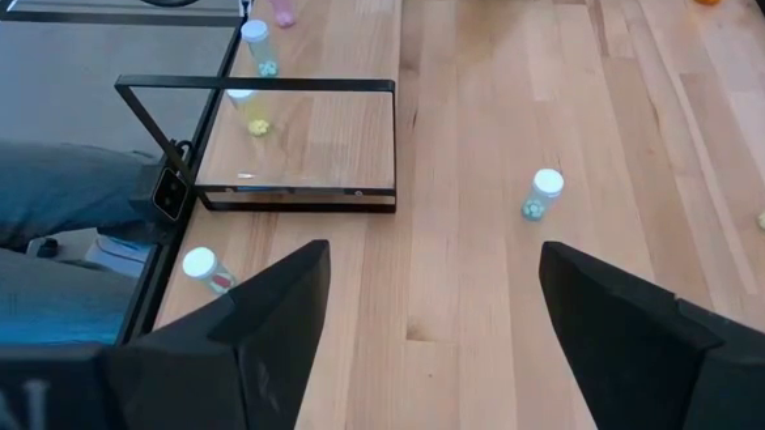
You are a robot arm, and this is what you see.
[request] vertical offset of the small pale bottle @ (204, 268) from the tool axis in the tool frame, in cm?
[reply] 12.9 cm down
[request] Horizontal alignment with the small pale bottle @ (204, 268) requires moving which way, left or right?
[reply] left
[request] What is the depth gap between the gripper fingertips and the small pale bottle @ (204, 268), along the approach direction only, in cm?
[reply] 21.3 cm
